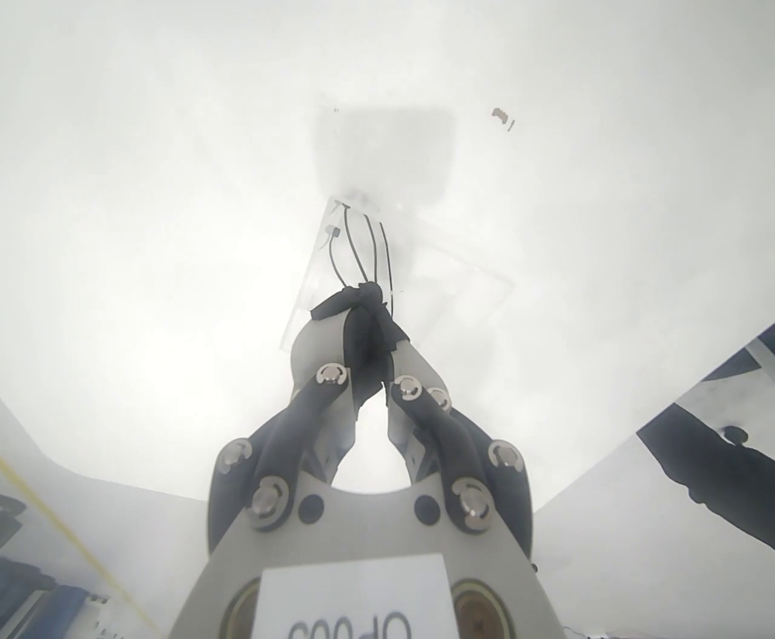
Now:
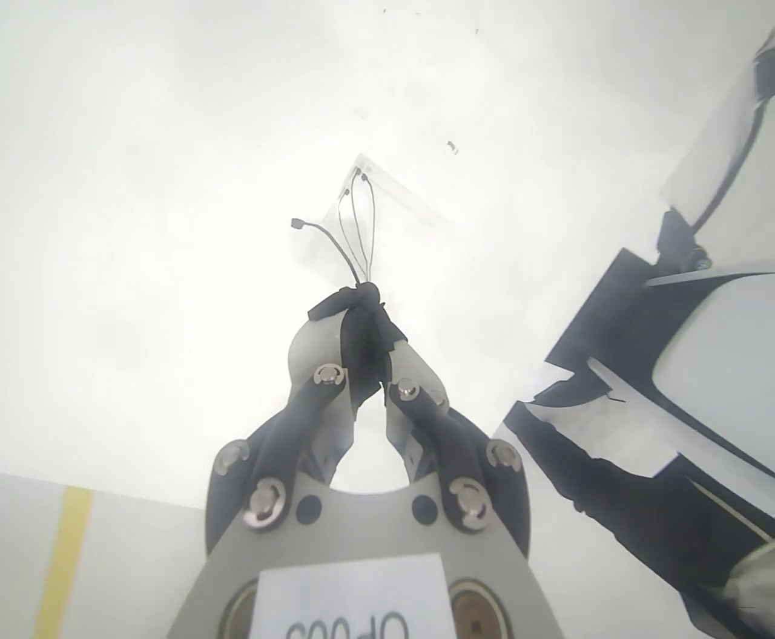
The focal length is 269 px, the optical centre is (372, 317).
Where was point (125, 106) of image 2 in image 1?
[54, 179]
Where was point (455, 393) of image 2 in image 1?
[521, 441]
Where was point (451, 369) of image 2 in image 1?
[515, 418]
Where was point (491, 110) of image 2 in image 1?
[589, 16]
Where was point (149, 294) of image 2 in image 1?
[164, 363]
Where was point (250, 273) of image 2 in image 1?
[248, 338]
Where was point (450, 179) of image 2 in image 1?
[501, 176]
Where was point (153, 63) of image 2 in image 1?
[52, 114]
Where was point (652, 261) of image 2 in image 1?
out of view
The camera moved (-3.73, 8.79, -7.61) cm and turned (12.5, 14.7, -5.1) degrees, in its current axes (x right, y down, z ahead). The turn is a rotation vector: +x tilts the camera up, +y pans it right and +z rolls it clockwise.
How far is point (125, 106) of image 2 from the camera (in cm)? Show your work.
Match in image 1: (54, 179)
Lens distortion: small
Corrected for the turn = (54, 179) rotated by (-12.5, -14.7, 5.1) degrees = (-104, 167)
Shift in x = -104 - 125 = -229 px
Pixels from centre = -104 - 372 = -476 px
Depth = (focal length · move right - pixels from centre · move ahead) / shift = (269 · (-3.73) - (-476) · (-7.61)) / (-229) = (-1003.37 - 3622.36) / (-229) = -4625.73 / (-229) = 20.2 cm
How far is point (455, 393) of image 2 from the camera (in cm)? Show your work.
Match in image 1: (521, 441)
Lens distortion: small
Corrected for the turn = (521, 441) rotated by (-12.5, -14.7, 5.1) degrees = (440, 514)
Shift in y = 514 - 393 = 121 px
Pixels from centre = 514 - 317 = 197 px
Depth = (focal length · move down - pixels from centre · move ahead) / shift = (269 · 8.79 - 197 · (-7.61)) / 121 = (2364.51 - (-1499.17)) / 121 = 3863.68 / 121 = 31.9 cm
